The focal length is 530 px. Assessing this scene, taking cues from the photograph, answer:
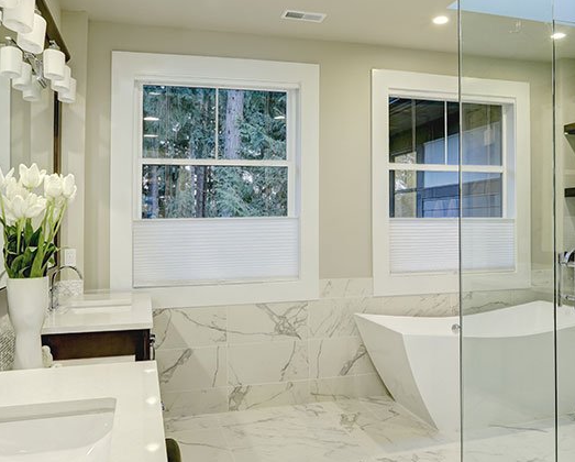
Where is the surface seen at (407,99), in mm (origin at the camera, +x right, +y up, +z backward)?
(910, 992, -4025)

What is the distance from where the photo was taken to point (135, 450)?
39.9 inches

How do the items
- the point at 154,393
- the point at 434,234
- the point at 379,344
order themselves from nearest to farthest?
the point at 154,393 → the point at 379,344 → the point at 434,234

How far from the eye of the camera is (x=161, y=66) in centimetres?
346

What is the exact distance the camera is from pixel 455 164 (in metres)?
4.02

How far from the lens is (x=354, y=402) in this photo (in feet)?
12.0

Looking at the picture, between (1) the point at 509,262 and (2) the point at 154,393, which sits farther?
(1) the point at 509,262

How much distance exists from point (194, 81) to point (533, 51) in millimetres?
2193

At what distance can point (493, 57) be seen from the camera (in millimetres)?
2132

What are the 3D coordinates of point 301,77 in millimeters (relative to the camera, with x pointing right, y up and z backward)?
(101, 1063, -3703)

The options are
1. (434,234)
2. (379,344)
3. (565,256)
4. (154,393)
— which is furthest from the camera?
(434,234)

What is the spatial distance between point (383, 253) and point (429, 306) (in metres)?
0.55

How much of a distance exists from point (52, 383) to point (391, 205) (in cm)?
292

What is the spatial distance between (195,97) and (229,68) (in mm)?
306

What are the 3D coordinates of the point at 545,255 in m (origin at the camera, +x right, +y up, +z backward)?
(1.01, -0.10, -2.04)

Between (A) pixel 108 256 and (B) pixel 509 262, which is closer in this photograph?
(B) pixel 509 262

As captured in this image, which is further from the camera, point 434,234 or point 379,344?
point 434,234

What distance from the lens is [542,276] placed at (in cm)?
205

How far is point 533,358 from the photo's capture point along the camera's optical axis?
2.11 m

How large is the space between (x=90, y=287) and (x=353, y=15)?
238cm

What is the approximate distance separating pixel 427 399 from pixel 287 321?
109 centimetres

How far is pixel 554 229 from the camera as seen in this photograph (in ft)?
6.67

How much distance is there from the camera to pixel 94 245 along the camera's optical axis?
11.0 ft
